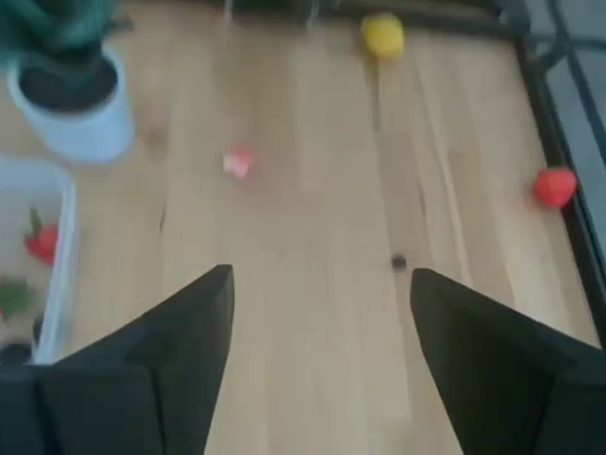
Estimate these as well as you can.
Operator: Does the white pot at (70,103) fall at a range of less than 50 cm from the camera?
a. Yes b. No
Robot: a.
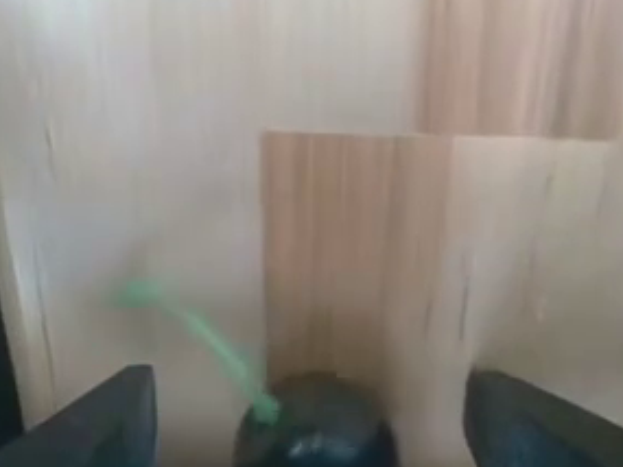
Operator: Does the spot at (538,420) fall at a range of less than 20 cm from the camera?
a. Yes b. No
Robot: a.
